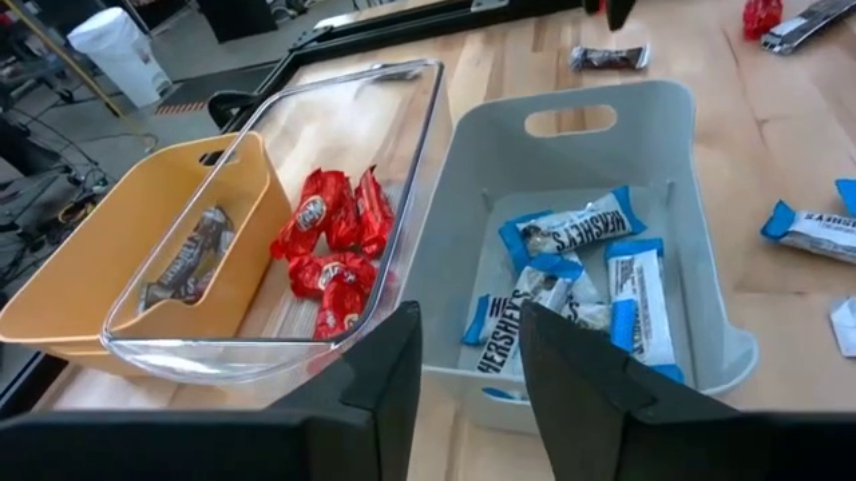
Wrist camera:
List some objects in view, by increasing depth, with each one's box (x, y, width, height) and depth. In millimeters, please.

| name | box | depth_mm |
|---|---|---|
| blue white candy bar | [605, 238, 78, 144] | 225 |
| blue white candy bar | [761, 200, 95, 63] | 227 |
| blue white candy bar | [476, 255, 106, 120] | 242 |
| blue white candy bar | [499, 186, 147, 85] | 274 |
| red wrapped candy | [313, 271, 55, 70] | 293 |
| red wrapped candy | [289, 253, 88, 45] | 319 |
| gray plastic bin | [401, 82, 359, 351] | 320 |
| orange plastic bin | [0, 134, 290, 241] | 323 |
| clear plastic bin | [102, 60, 350, 323] | 328 |
| red wrapped candy | [325, 178, 35, 73] | 337 |
| red wrapped candy | [356, 167, 37, 91] | 340 |
| red wrapped candy | [270, 170, 78, 89] | 354 |
| brown candy bar | [570, 45, 80, 24] | 434 |
| white trash can | [68, 7, 102, 100] | 3200 |

